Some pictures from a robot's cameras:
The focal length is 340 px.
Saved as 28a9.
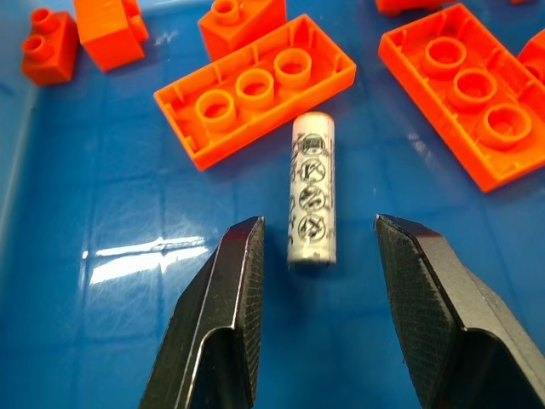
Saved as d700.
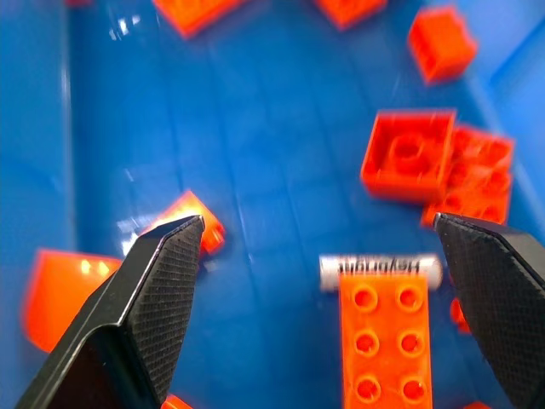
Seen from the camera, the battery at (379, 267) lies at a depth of 131 mm.
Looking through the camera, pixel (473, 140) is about 140 mm away.
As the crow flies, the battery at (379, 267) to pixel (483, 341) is 55 mm.
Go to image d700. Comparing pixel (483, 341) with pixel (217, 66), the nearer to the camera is pixel (483, 341).
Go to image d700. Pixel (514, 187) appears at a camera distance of 142 mm.
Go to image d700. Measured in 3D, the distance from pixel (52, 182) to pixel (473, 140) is 188 mm.
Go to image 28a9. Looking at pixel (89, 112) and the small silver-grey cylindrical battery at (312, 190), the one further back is pixel (89, 112).
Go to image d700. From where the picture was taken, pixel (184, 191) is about 163 mm away.
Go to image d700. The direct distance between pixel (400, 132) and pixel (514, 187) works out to 53 mm.
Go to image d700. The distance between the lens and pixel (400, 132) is 146 mm.
